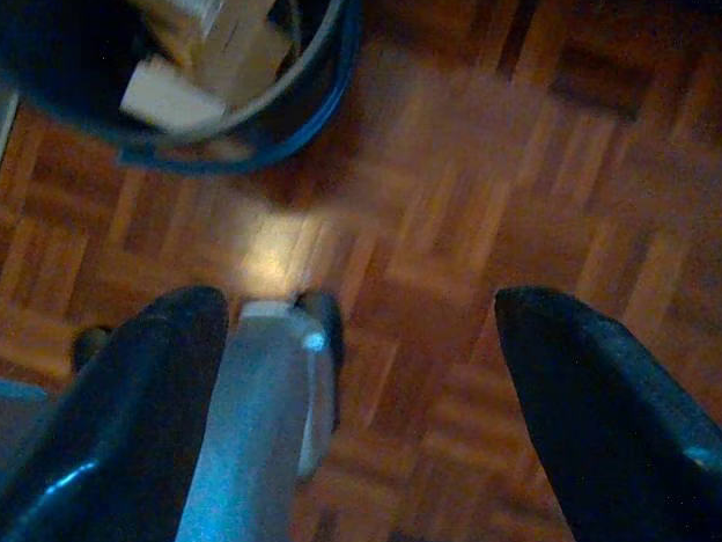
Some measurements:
(1) Does the surface at (620, 371) or the surface at (488, 72) sit farther from the camera?
Solution: surface at (488, 72)
(2) For this image, is the camera closer to the surface at (436, 415) or not, when compared with the surface at (201, 415)?
Solution: no
(3) Range to the surface at (271, 227)? (in millimeters) Roughly is fine.
Solution: 628
(4) Estimate the distance that separates the surface at (538, 73) and the surface at (102, 382). (in millimeters) Roughly is fine.
Solution: 661
(5) Work out whether the surface at (102, 382) or the surface at (538, 73) is the more distant one.
Solution: surface at (538, 73)
